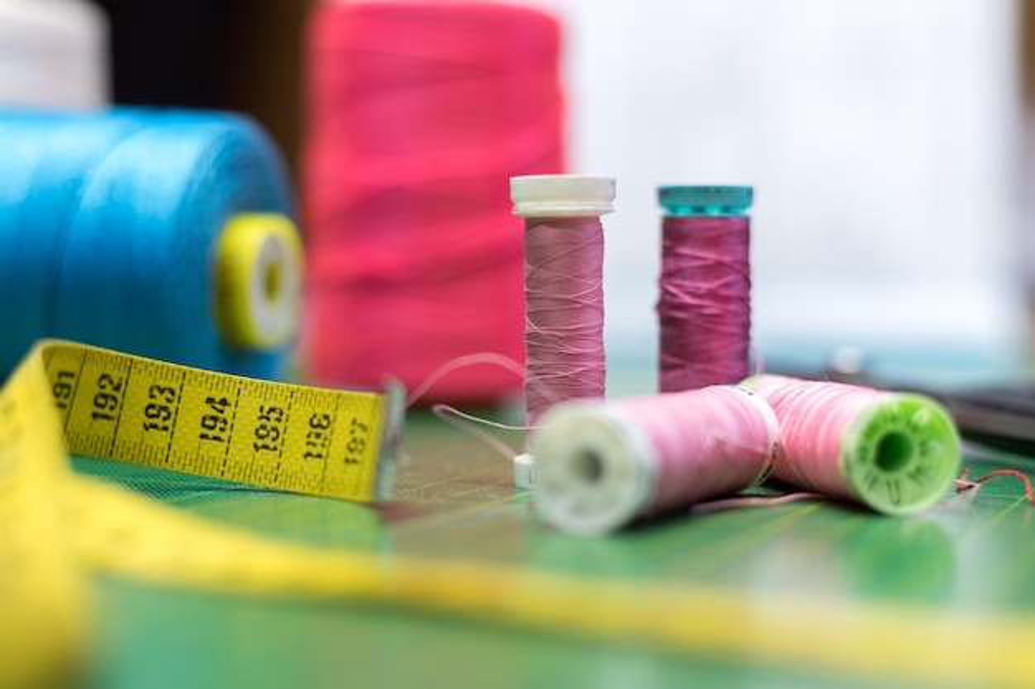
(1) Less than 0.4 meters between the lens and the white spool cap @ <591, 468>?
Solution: Yep.
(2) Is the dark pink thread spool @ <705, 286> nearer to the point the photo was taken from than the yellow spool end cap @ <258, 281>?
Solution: Yep.
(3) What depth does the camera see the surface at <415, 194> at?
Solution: The surface at <415, 194> sits 0.49 meters from the camera.
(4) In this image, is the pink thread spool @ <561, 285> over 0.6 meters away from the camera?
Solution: Nope.
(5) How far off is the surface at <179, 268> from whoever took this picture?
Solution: The depth of the surface at <179, 268> is 0.42 meters.
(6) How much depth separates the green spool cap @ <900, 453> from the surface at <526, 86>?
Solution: From the camera, the surface at <526, 86> is more distant than the green spool cap @ <900, 453> by 0.16 meters.
